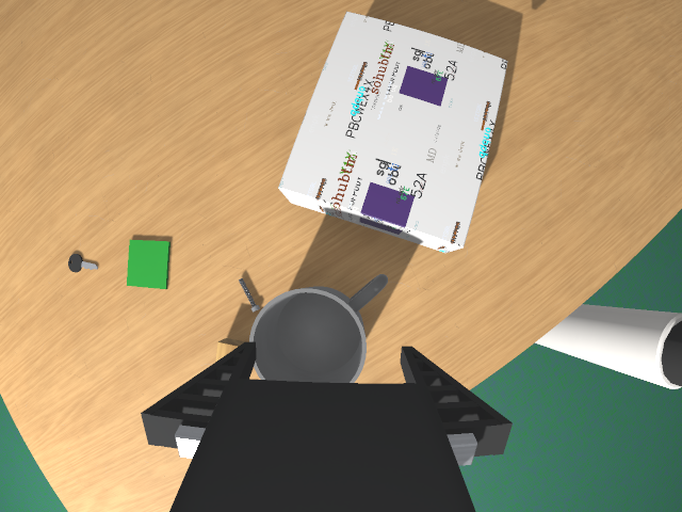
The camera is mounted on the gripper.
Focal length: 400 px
* **depth difference (the bolt located at (248, 296) farther than the box located at (398, 132)):** 0.058 m
* **camera depth of the key located at (79, 264):** 0.387 m
* **camera depth of the mug located at (313, 335):** 0.372 m
* **foreground pick, the surface at (389, 56) vs the tile located at (148, 264):** the surface at (389, 56)
* **Euclidean the key located at (79, 264)–the mug located at (313, 335):** 0.279 m
* **the surface at (47, 424) camera depth:** 0.381 m
* **viewer distance to the surface at (347, 379):** 0.297 m
